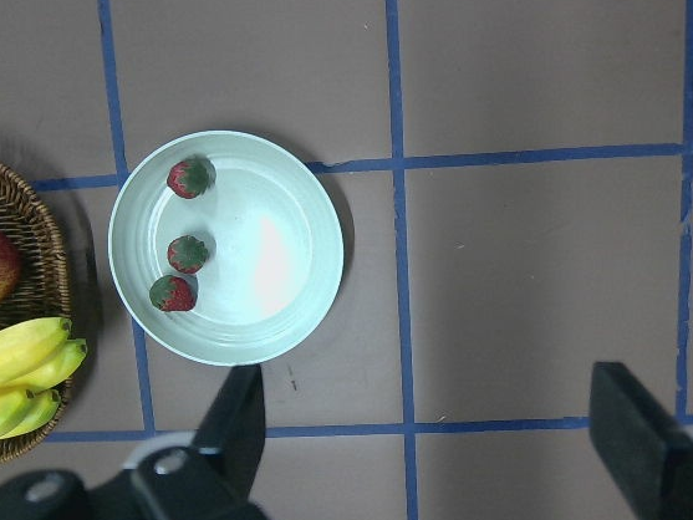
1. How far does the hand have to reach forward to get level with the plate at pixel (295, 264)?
The plate at pixel (295, 264): 33.4 centimeters.
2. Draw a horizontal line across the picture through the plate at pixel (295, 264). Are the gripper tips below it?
Yes.
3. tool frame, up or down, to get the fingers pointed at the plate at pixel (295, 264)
Go down.
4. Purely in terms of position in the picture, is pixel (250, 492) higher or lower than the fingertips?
Pixel (250, 492) is lower in the picture.
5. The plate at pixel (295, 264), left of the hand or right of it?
Left, no doubt.
